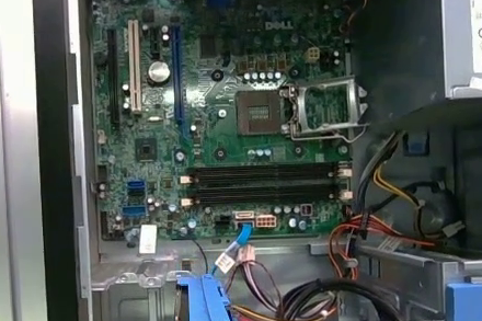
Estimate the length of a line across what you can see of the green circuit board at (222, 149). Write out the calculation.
Actual size ~ 22.0 cm
Endpoints: (219, 6), (224, 235)
Apparent size = sqrt((224 - 219)**2 + (235 - 6)**2) = 229 px
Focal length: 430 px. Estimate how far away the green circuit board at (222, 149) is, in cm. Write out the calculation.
Depth = focal length * actual size / apparent size = 430 * 22.0 / 229 = 41.3 cm
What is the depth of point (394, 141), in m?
0.402
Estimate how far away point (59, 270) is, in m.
0.263
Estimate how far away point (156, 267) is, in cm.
35.8
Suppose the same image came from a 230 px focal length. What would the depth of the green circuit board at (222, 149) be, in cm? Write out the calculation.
Depth = focal length * actual size / apparent size = 230 * 22.0 / 229 = 22.1 cm
